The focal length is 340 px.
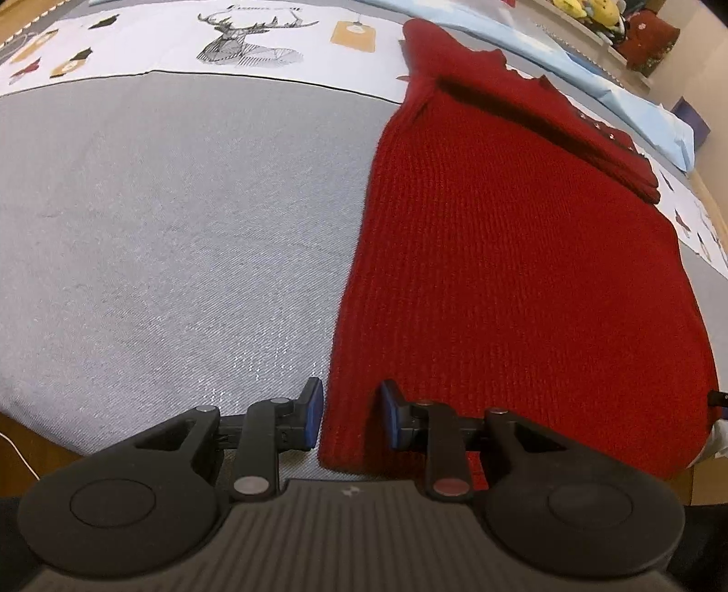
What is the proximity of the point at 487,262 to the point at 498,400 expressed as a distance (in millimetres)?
95

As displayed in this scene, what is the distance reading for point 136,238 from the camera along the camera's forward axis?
0.174 meters

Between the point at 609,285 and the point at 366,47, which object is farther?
the point at 366,47

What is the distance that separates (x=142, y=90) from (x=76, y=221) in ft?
0.543

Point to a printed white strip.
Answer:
(181, 40)

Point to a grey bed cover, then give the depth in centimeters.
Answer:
(158, 228), 18.1 centimeters

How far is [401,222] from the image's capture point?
220 mm

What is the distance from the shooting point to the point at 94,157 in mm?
190

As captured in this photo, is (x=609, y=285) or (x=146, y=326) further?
(x=609, y=285)

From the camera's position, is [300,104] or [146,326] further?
[300,104]

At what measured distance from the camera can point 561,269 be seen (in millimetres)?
238

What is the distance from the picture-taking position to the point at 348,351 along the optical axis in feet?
0.554

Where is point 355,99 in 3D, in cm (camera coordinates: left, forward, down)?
(0.7, 28.7, -18.8)

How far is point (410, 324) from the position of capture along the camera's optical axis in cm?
18.2

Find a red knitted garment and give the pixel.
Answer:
[501, 273]

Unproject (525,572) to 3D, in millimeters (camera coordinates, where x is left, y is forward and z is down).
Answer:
(-26, 35, 43)

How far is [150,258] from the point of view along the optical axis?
0.171 metres

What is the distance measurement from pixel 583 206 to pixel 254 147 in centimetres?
31.1

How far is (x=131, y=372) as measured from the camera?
0.142 metres

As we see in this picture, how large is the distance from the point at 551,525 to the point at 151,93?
1.254 ft
